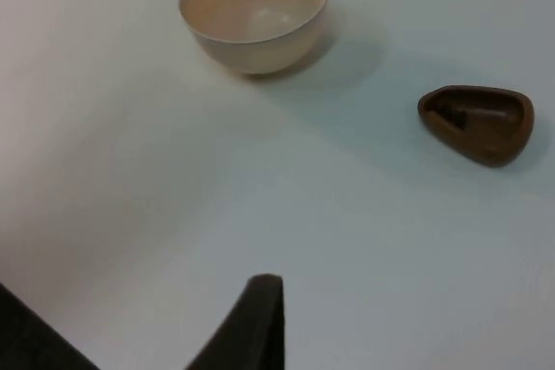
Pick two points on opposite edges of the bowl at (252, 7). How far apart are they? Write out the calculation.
Physical size ≈ 13.5 cm
Opposite edges: (180, 12), (323, 12)
Apparent size = 323 - 180 = 143 px
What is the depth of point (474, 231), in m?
0.449
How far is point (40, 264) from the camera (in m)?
0.462
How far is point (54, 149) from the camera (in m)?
0.541
